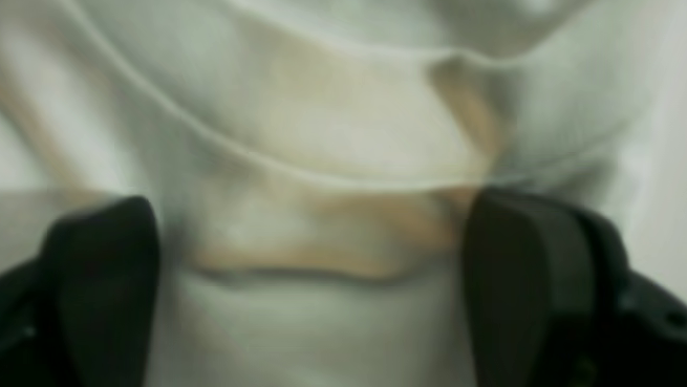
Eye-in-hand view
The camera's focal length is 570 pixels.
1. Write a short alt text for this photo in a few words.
Blurry close-up of pale, shiny material between dark gripper fingers
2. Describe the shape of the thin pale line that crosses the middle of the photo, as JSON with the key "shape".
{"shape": "curved"}
3. Estimate the camera's range to the spot at 317,93. In m, please.
Approx. 0.115 m.
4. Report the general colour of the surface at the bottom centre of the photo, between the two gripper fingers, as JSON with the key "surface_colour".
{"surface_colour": "pale grey"}
